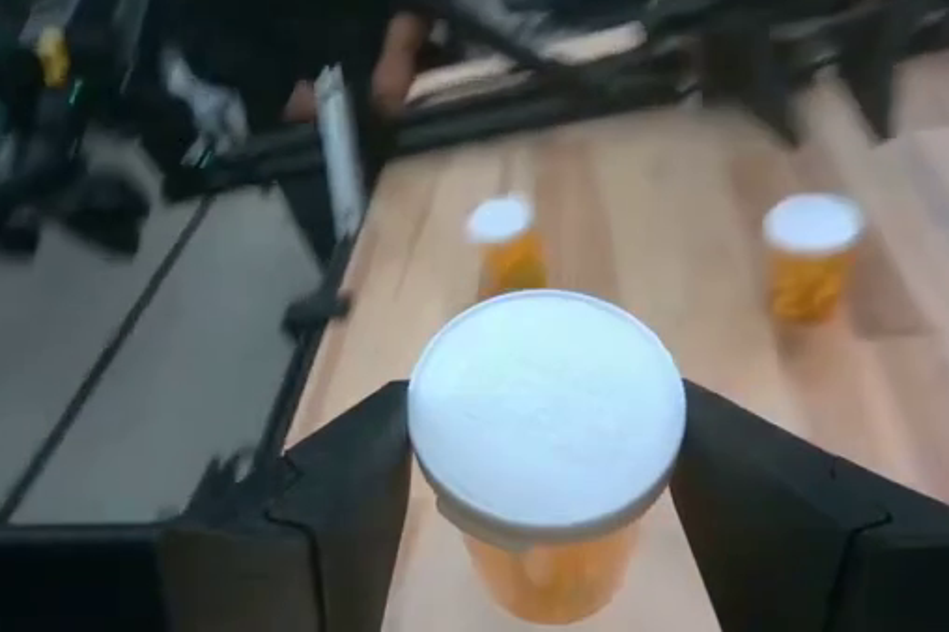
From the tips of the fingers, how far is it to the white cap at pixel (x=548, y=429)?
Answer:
18 millimetres
